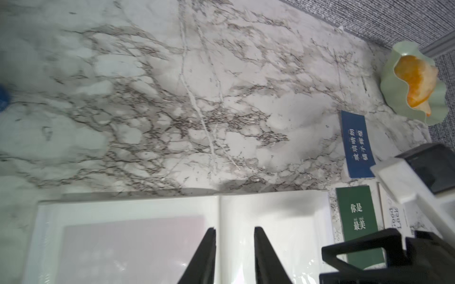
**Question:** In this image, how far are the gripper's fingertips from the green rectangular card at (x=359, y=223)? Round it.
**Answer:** 34 centimeters

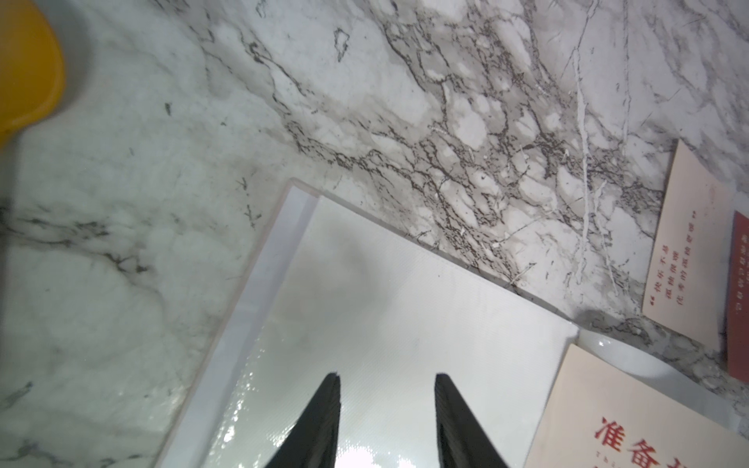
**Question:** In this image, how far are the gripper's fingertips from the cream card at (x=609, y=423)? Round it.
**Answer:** 13 centimeters

